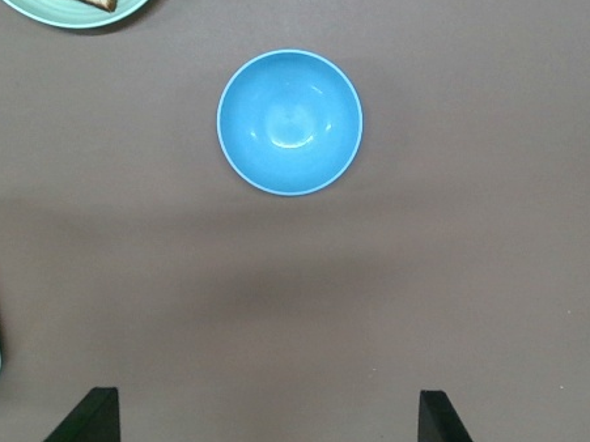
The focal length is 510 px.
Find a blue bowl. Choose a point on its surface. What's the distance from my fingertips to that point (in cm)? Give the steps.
Where the fingertips would meet: pixel (271, 401), depth: about 16.4 cm
Blue bowl: pixel (289, 106), depth: about 50.0 cm
Forward = object depth - fingertip depth = 50.0 - 16.4 = 33.6 cm
Right of the fingertips: about -0.3 cm
Down from the fingertips: about -16.4 cm
Total distance = sqrt(forward^2 + right^2 + down^2) = sqrt(33.6^2 + (-0.3)^2 + (-16.4)^2) = 37.4 cm
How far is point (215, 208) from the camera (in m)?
0.539
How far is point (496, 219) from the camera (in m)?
0.555
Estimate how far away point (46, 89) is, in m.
0.504
